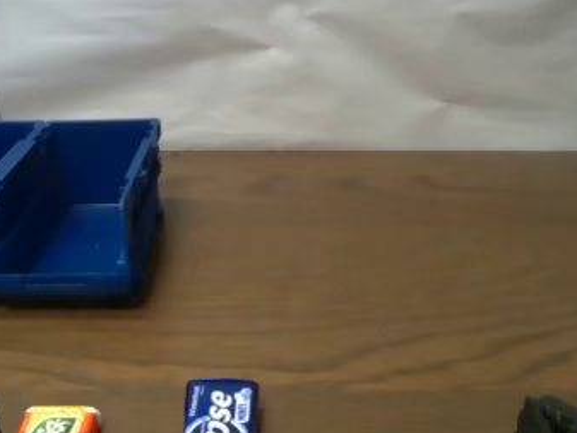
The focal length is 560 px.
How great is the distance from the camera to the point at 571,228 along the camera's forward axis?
0.49m

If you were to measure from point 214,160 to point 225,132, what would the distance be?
0.114 ft

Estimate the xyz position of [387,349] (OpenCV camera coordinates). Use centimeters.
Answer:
(6.2, 8.4, 35.4)

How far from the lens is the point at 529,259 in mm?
447

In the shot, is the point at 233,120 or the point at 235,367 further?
the point at 233,120

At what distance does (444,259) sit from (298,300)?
0.418 feet

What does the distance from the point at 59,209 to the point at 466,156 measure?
1.380 ft

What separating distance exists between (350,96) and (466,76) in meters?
0.12

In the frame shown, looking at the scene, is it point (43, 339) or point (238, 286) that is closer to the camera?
point (43, 339)

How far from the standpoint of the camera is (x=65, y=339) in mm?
353

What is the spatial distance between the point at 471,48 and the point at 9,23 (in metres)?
0.46

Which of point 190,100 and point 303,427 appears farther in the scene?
point 190,100

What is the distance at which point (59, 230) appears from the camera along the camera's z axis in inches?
18.09

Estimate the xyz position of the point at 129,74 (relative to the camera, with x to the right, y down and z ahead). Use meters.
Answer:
(-0.164, -0.146, 0.570)

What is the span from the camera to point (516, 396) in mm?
323

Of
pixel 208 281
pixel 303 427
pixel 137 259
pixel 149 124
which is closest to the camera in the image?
pixel 303 427

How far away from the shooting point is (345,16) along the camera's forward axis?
1.818 feet

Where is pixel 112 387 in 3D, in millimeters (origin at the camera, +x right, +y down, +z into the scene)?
(-103, 100, 320)

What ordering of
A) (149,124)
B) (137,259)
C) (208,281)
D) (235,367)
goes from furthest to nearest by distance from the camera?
(149,124) > (208,281) > (137,259) > (235,367)

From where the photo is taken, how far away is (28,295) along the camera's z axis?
0.36 meters

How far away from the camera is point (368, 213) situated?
0.51 metres

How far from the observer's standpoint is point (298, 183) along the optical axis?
553mm

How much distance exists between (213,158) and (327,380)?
332mm
